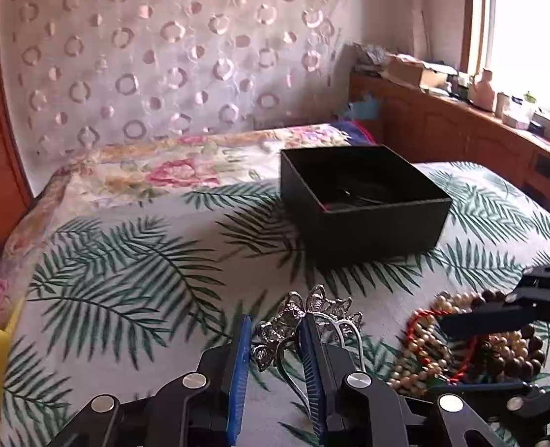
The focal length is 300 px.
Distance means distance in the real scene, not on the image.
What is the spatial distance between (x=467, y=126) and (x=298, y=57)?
121.6 cm

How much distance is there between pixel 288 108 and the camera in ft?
6.826

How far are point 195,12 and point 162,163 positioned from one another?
3.813 ft

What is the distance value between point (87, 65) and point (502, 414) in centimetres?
217.6

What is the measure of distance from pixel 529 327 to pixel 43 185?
244.8 cm

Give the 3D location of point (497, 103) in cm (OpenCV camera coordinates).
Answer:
(119.9, -68.6, 122.1)

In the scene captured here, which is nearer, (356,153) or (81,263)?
(81,263)

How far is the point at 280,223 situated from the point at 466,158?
4.774 feet

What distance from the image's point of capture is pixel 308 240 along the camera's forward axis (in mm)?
259

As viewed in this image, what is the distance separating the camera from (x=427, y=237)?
251mm

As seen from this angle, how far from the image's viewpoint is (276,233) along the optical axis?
0.931 ft

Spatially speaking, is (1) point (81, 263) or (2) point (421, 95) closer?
(1) point (81, 263)

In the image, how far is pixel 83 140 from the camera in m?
1.700

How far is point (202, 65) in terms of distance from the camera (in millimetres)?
1749

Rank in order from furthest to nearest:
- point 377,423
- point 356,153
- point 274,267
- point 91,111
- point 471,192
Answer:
point 91,111, point 471,192, point 356,153, point 274,267, point 377,423

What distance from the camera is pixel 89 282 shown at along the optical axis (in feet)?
0.744

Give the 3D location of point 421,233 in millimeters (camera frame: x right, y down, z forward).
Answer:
(130, 7, 246)

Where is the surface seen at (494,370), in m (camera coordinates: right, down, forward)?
(0.151, 0.097, 0.148)

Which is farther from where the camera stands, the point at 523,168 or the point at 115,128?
the point at 115,128

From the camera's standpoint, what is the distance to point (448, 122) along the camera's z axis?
4.499ft

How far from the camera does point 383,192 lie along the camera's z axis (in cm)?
33.0

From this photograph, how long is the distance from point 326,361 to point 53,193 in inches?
46.49

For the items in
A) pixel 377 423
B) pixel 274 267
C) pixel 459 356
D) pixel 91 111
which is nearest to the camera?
pixel 377 423
